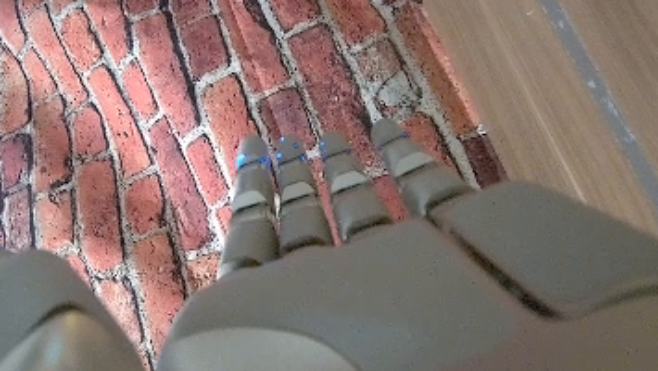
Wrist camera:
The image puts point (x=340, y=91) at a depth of 0.534 m.
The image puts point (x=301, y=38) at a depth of 0.547 m.
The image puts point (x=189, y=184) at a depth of 0.575 m.
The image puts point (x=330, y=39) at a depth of 0.546 m.
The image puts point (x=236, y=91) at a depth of 0.534 m.
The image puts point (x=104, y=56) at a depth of 0.587 m.
